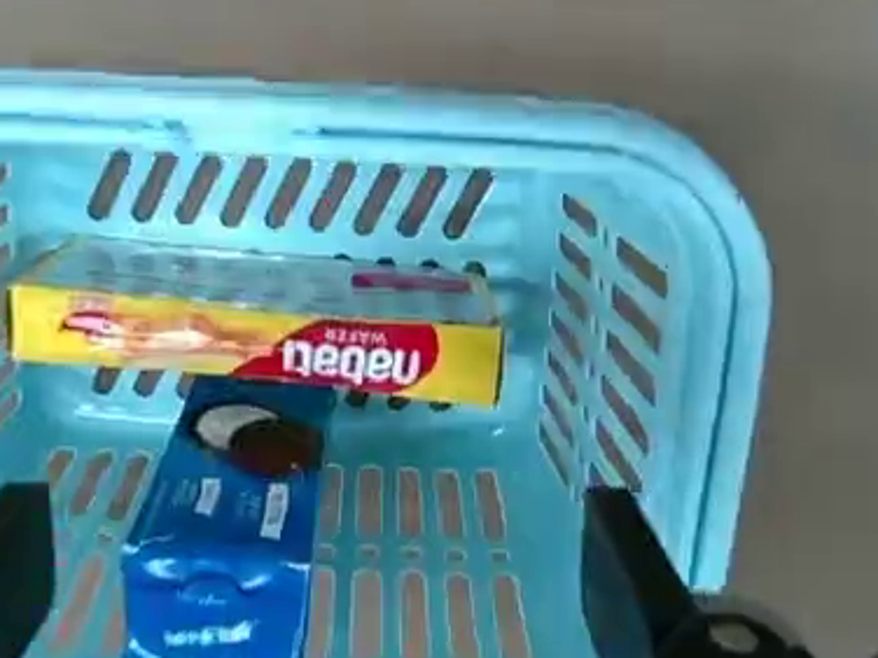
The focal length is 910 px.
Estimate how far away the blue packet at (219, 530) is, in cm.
30.8
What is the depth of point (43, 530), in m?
0.14
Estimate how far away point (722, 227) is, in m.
0.26
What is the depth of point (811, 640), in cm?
50.5
